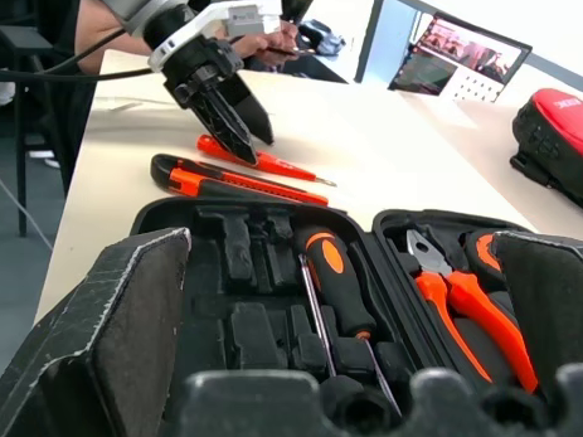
Compute the depth of point (125, 108) in camera coordinates. (in mm) A rough figure will do. Return JSON.
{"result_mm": 485}
I wonder if point (118, 150) is further away from the camera than point (326, 98). Return JSON.
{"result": false}
Next, the distance between point (326, 98) and point (199, 229). (in mm) A rough figure will do. Return JSON.
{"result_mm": 400}
Work out how far point (205, 329) is from the camera's viewpoint. (in mm) A rough figure will do. Return JSON.
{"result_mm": 250}
